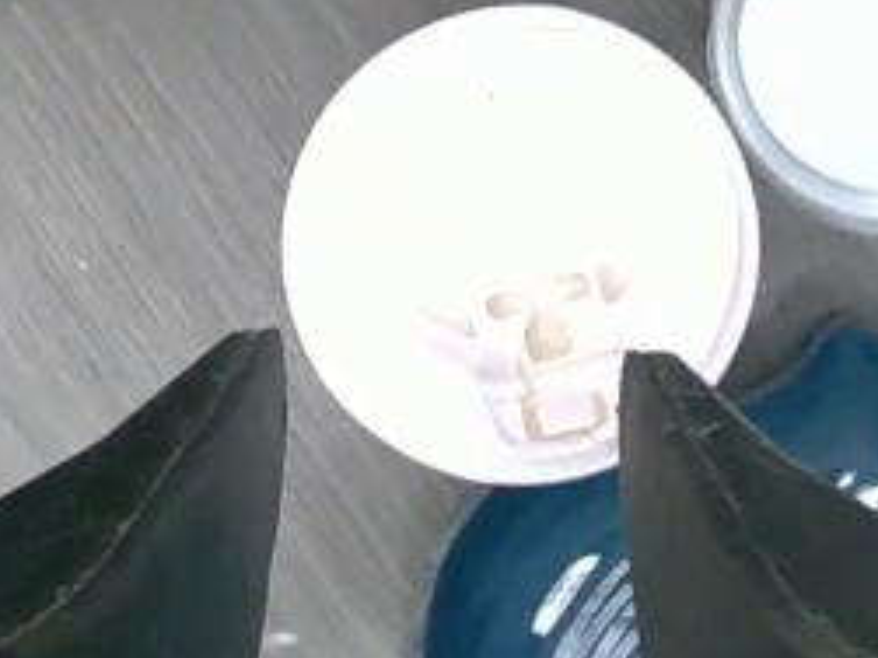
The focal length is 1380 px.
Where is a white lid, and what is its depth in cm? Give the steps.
Position in the image: (522, 208)
Edges: (333, 394), (701, 87)
Size in pixels = √((701 - 333)² + (394 - 87)²) = 479 px
Real size ≈ 8.8 cm
Depth = focal length × real size / size in pixels = 1380 × 8.8 / 479 = 25.4 cm
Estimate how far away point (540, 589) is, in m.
0.332
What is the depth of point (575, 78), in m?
0.253
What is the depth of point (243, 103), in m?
0.366
